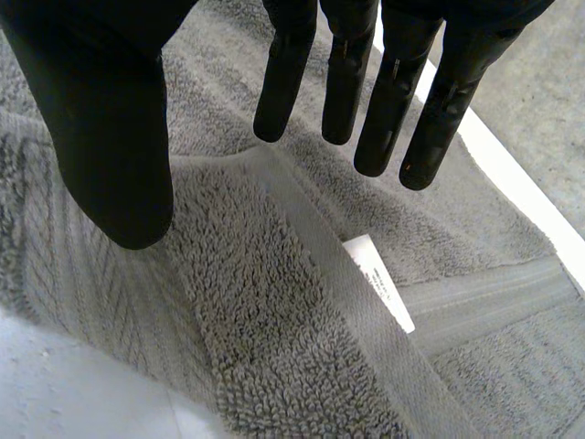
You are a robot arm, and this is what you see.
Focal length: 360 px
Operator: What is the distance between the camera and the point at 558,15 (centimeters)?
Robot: I'd estimate 46 centimeters.
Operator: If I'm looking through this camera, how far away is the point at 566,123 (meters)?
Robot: Maybe 0.46 meters.
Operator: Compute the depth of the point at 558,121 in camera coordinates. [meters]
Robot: Its depth is about 0.47 meters.
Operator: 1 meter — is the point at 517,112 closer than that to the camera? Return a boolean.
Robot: true
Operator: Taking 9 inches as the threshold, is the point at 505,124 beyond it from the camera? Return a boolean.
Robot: true
